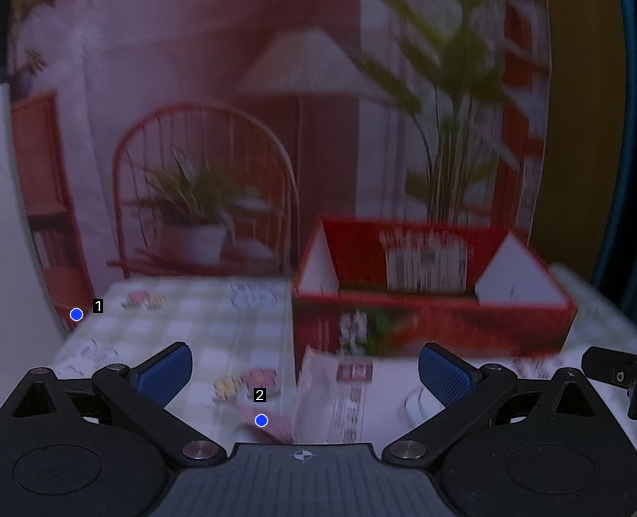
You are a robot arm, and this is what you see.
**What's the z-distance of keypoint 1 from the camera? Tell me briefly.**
About 816 mm.

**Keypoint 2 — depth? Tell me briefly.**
Roughly 294 mm from the viewpoint.

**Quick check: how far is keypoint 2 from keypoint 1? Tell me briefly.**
Roughly 820 mm in a straight line.

